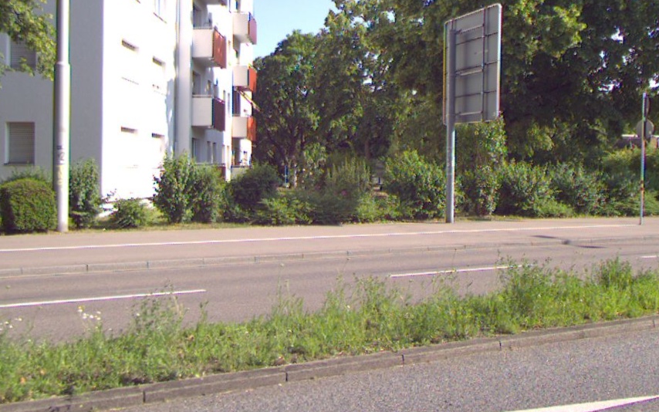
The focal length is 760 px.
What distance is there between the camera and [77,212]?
17.6 metres

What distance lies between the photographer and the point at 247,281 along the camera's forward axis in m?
10.1

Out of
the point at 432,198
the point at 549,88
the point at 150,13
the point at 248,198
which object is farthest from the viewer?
the point at 549,88

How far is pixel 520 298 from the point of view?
7.07m

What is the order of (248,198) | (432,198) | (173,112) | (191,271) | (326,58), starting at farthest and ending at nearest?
(326,58)
(173,112)
(432,198)
(248,198)
(191,271)

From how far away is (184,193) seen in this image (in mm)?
19706

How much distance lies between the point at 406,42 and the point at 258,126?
3708cm

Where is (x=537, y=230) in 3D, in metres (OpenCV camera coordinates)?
(5.00, 0.55, 18.64)

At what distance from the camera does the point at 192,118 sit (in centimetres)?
3035

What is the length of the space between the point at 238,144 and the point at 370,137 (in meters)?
11.4

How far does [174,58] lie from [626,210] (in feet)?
58.5

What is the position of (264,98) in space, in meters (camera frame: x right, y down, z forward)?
(-5.61, -8.91, 64.51)

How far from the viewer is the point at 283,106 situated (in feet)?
236

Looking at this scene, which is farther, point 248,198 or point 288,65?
point 288,65

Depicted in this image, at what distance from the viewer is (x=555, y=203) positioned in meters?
25.3

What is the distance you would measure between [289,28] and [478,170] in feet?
143

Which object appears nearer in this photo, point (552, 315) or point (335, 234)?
point (552, 315)

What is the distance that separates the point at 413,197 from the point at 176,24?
13.1 m

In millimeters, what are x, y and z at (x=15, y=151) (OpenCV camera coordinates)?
(-9178, -1517, 21727)

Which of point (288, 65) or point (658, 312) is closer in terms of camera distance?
point (658, 312)

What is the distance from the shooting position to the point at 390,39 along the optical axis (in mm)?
32392

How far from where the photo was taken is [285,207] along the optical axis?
19895 millimetres

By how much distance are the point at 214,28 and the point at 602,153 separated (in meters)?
33.0
